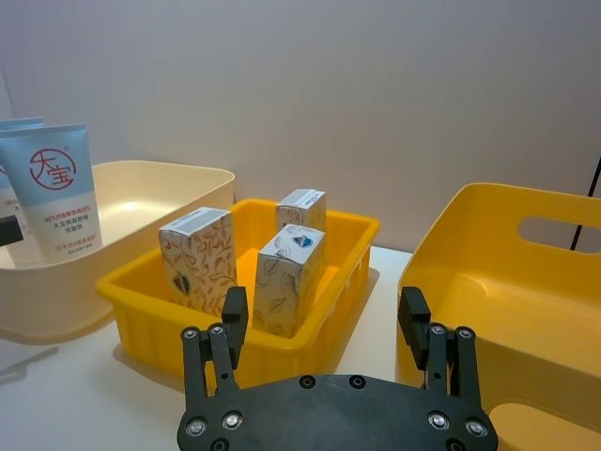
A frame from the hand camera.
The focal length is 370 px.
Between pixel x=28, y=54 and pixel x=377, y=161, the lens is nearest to pixel x=377, y=161.
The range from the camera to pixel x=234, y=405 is 113 mm.
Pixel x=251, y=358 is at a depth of 241 mm.
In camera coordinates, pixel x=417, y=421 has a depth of 106 mm.
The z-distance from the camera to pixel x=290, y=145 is 525 mm.
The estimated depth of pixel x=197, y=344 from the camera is 145 mm.
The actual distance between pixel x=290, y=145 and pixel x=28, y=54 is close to 529 mm.
